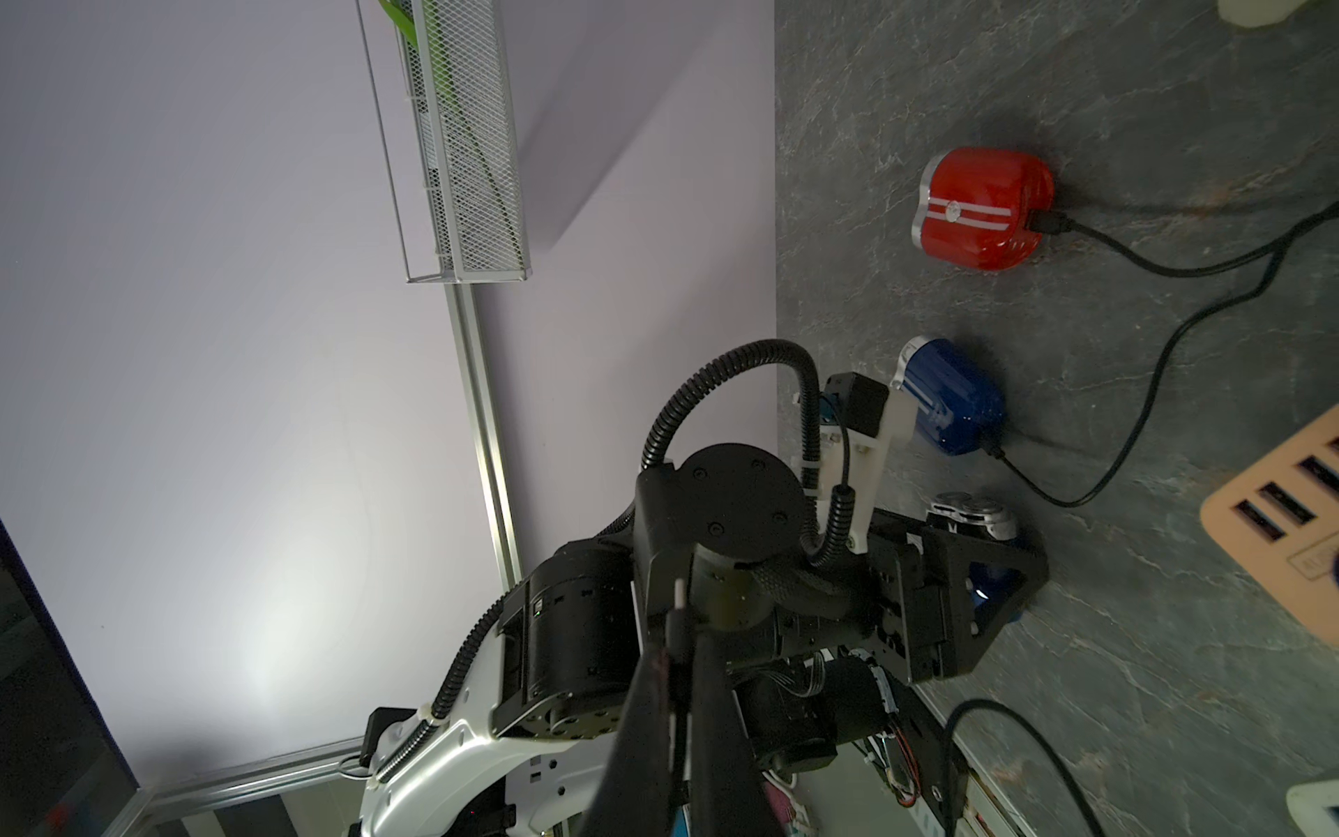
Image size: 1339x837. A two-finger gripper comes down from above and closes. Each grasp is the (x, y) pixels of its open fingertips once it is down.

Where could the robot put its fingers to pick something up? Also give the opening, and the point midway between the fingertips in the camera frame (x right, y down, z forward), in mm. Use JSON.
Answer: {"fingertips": [[967, 281], [996, 120]], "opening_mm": 80, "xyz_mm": [176, -107, 268]}

